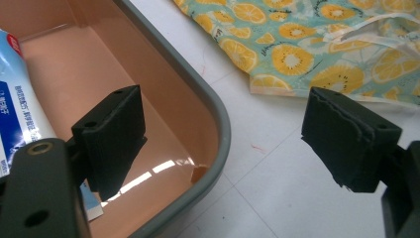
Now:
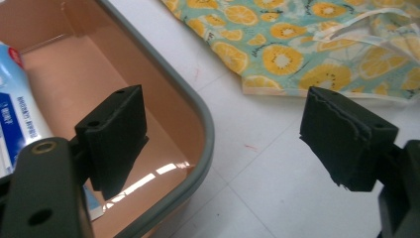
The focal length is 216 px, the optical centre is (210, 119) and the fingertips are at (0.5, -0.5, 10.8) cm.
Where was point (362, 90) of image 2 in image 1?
[372, 94]
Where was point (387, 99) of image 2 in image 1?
[397, 104]
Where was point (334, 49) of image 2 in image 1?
[347, 50]
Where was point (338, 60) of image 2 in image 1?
[351, 61]
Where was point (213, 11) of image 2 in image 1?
[221, 7]
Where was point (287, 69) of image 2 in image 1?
[297, 70]
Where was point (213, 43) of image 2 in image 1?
[221, 39]
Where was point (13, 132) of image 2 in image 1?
[9, 123]
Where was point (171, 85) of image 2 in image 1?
[183, 80]
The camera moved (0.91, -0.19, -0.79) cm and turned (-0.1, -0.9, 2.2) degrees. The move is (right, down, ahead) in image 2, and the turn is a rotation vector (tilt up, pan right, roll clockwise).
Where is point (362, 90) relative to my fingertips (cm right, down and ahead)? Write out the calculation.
Same point in image 1: (372, 94)
Lens distortion: small, but the parallax is too slight for a reliable depth
Estimated depth ≈ 21.6 cm
Right of the camera ≈ 15.4 cm
Down from the camera ≈ -2.9 cm
From the fingertips = (right, down, depth) - fingertips = (15.4, -2.9, 21.6) - (0.5, -0.5, 10.8) = (14.9, -2.4, 10.8) cm
If I closed now, would that point be between the fingertips? no
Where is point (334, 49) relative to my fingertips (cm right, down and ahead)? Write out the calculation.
Same point in image 1: (347, 50)
Lens distortion: small
Without the rotation = (347, 50) rotated by (0.1, 0.9, -2.2) degrees = (349, 44)
Parallax in x = 349 - 334 = 15 px
Pixels from centre = 349 - 210 = 139 px
Depth = (focal length · move right - pixels from centre · move ahead) / parallax = (216 · 0.91 - 139 · (-0.79)) / 15 = (196.56 - (-109.81)) / 15 = 306.37 / 15 = 20.4 cm
Right of the camera = (x - centre x) · depth / focal length = (334 - 210) · 20.4 / 216 = 11.7 cm
Down from the camera = (y - centre y) · depth / focal length = (49 - 119) · 20.4 / 216 = -6.6 cm
From the fingertips = (right, down, depth) - fingertips = (11.7, -6.6, 20.4) - (0.5, -0.5, 10.8) = (11.2, -6.1, 9.6) cm
If I closed now, would that point be between the fingertips? no
